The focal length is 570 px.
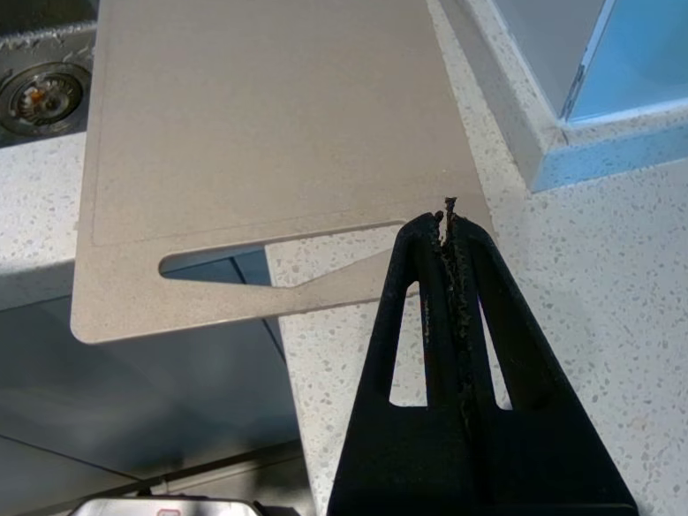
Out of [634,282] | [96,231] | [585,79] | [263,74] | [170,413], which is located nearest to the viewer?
[585,79]

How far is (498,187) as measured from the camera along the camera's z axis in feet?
1.159

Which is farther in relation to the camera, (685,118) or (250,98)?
(250,98)

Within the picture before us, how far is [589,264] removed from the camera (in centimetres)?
32.7

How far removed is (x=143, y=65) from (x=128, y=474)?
790 mm

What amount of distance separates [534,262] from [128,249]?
242 millimetres

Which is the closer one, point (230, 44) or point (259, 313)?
point (259, 313)

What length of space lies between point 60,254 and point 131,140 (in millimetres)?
88

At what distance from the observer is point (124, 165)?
1.253 feet

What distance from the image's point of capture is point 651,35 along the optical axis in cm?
27.1

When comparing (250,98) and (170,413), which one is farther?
(170,413)

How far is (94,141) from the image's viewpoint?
394mm

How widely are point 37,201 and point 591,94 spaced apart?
346mm

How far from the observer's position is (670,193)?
0.348m

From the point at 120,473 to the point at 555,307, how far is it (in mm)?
865

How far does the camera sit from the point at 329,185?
0.361 m

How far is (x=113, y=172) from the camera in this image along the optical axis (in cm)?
38.0

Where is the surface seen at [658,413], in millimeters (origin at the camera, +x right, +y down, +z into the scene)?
(163, 81, 285)

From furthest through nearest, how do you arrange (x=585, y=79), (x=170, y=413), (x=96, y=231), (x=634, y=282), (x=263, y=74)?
(x=170, y=413) > (x=263, y=74) > (x=96, y=231) > (x=634, y=282) > (x=585, y=79)

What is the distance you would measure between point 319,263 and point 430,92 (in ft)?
0.470

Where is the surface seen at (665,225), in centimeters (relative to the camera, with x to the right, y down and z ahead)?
(19.7, -2.0, 33.7)

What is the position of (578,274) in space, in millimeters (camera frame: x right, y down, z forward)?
(136, 10, 325)

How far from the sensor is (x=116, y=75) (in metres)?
0.418
